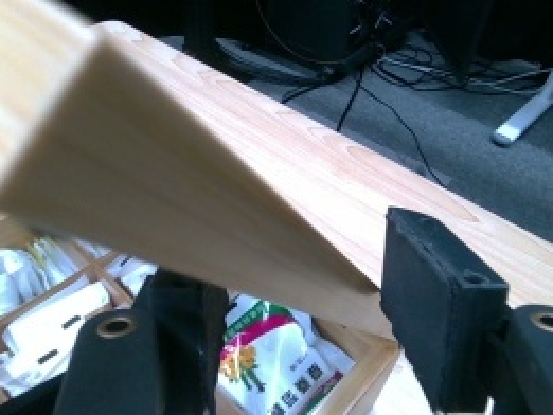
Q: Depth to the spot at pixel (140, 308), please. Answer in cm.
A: Somewhere near 7.2 centimeters.
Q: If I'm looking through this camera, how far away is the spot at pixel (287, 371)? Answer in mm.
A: It's roughly 233 millimeters from the lens.
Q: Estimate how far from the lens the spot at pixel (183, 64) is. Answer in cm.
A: 55.9 centimeters from the camera.
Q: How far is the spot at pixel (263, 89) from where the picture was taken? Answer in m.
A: Approximately 1.737 meters.
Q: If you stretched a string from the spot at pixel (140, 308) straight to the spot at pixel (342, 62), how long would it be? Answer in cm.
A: 176.9 centimeters or so.
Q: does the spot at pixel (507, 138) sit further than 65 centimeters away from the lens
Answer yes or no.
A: yes
